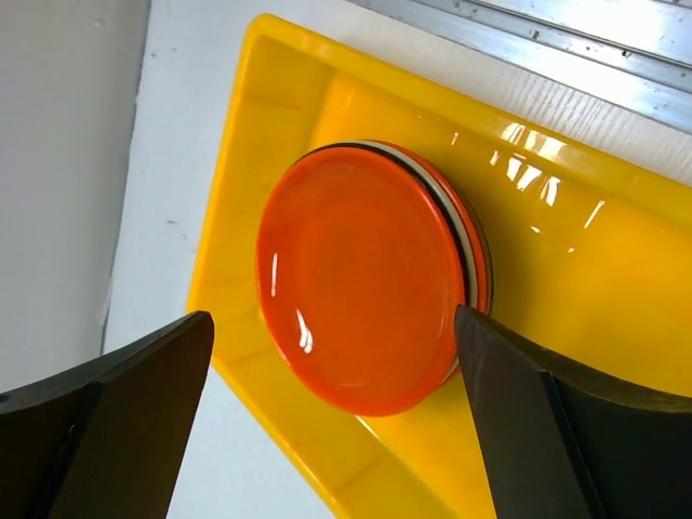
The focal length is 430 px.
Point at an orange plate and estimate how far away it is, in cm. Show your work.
Position in the image: (359, 267)
Endpoints: (360, 149), (360, 413)
Apparent size = 413 - 149 = 264 px
Physical size ~ 14.5 cm
Depth = focal length * physical size / apparent size = 430 * 14.5 / 264 = 23.6 cm
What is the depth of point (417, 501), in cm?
27.3
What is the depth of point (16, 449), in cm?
6.2
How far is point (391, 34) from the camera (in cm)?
26.3
